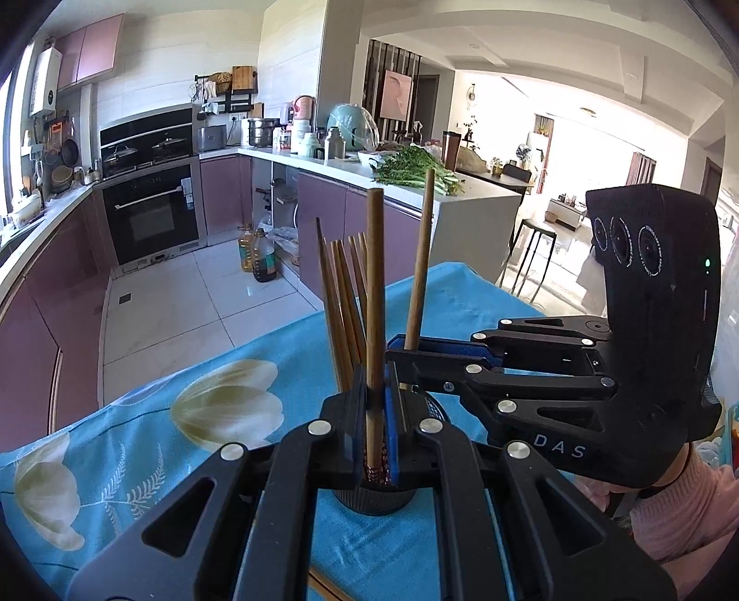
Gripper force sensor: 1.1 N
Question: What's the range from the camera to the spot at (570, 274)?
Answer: About 2.948m

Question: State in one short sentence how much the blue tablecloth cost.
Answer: I can't tell the tablecloth's price from the photo.

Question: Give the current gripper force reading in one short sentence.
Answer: The gripper force reading is 1.1 N.

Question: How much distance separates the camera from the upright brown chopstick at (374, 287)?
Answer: About 0.107m

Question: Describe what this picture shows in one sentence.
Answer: Two black grippers reach toward wooden chopsticks standing in a dark holder on a blue floral tablecloth, with a purple-cabinet kitchen behind them.

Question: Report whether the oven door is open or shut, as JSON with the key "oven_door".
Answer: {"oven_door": "shut"}

